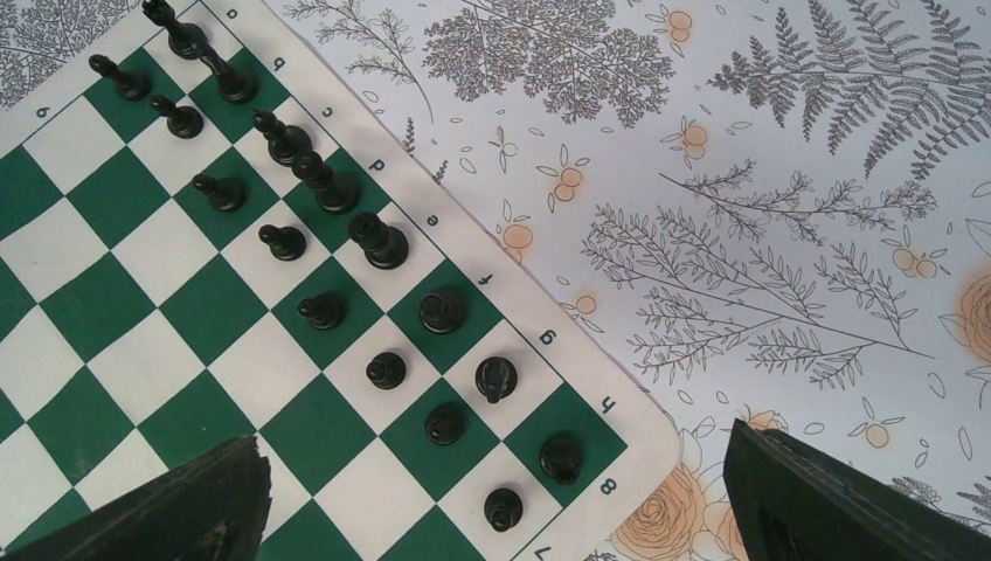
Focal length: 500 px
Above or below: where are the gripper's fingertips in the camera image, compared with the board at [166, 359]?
below
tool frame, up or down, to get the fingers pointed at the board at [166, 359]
down
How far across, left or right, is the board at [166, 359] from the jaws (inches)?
6.0 inches to the left
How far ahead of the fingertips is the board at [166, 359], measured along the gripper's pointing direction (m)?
~0.110 meters
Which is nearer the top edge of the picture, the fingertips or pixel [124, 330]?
pixel [124, 330]
